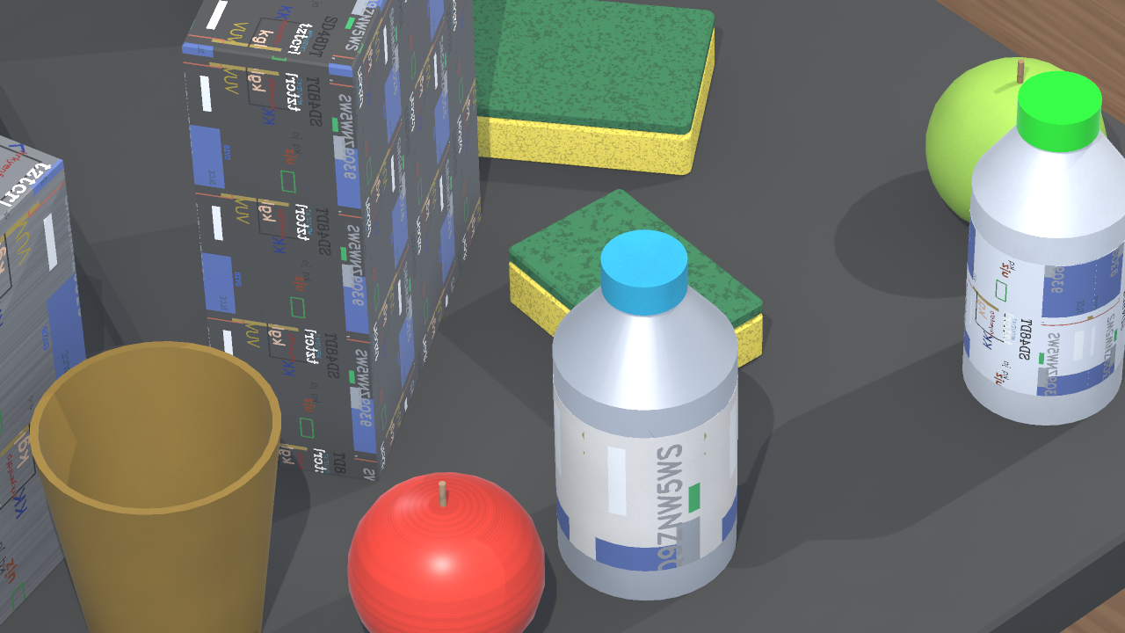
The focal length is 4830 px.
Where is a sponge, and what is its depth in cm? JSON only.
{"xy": [591, 83], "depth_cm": 190.5}
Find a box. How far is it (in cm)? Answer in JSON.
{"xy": [333, 203], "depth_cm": 169.2}
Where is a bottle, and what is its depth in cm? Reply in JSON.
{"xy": [1047, 260], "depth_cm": 174.1}
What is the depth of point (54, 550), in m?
1.744
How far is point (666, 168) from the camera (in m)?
1.901
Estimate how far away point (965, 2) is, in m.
3.205
